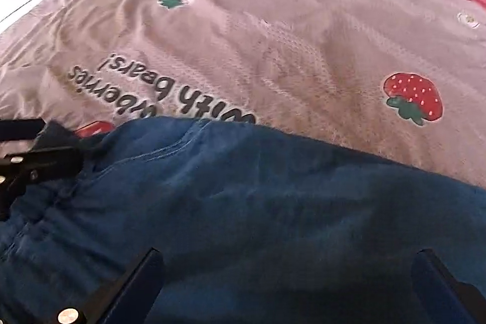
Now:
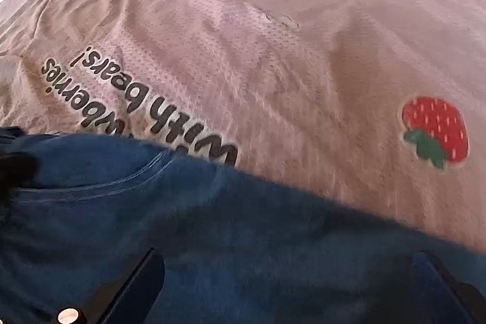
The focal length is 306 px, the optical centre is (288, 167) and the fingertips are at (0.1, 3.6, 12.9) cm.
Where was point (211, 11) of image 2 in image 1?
[217, 20]
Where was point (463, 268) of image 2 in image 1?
[447, 194]
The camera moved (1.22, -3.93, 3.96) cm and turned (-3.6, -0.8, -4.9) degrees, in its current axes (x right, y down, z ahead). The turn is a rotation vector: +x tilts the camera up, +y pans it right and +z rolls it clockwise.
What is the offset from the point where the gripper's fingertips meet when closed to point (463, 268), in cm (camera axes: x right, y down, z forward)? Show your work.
Same point in image 1: (447, 194)
Lens distortion: too large to triangulate
Depth ≈ 13.4 cm
Right of the camera ≈ 9.1 cm
Down from the camera ≈ 5.3 cm
From the fingertips = (right, down, depth) − fingertips = (9.1, 5.3, 13.4) − (0.1, 3.6, 12.9) = (9.0, 1.7, 0.5) cm
Between the fingers? no
